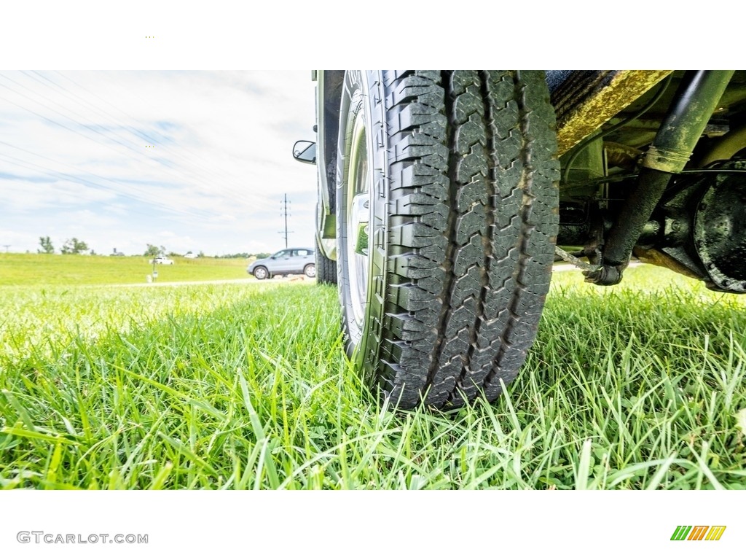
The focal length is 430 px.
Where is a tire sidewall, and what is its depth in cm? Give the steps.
Position in the image: (374, 117)
Opposite edges: (363, 72), (365, 370)
Size in the image = √((365 - 363)² + (370 - 72)²) = 298 px
Real size ≈ 49.4 cm
Depth = focal length × real size / size in the image = 430 × 49.4 / 298 = 71.3 cm
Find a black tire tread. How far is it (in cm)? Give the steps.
Position in the image: (466, 232)
Opposite edges: (448, 405), (481, 71)
Size in the image = √((481 - 448)² + (405 - 71)²) = 336 px
Real size ≈ 50.7 cm
Depth = focal length × real size / size in the image = 430 × 50.7 / 336 = 64.9 cm
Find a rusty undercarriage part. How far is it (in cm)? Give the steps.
Position in the image: (661, 168)
Opposite edges: (598, 284), (713, 70)
Size in the image = √((713 - 598)² + (284 - 70)²) = 243 px
Real size ≈ 41.0 cm
Depth = focal length × real size / size in the image = 430 × 41.0 / 243 = 72.6 cm
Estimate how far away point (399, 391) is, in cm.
72.2
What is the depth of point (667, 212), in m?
1.039
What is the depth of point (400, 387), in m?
0.718
